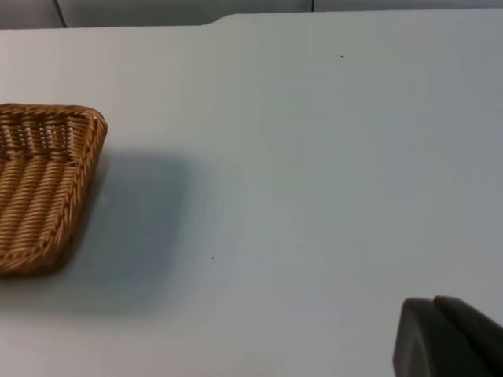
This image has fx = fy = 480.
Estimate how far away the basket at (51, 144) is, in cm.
50.0
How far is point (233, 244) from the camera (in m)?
0.469
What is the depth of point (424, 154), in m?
0.541
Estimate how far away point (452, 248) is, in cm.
46.0
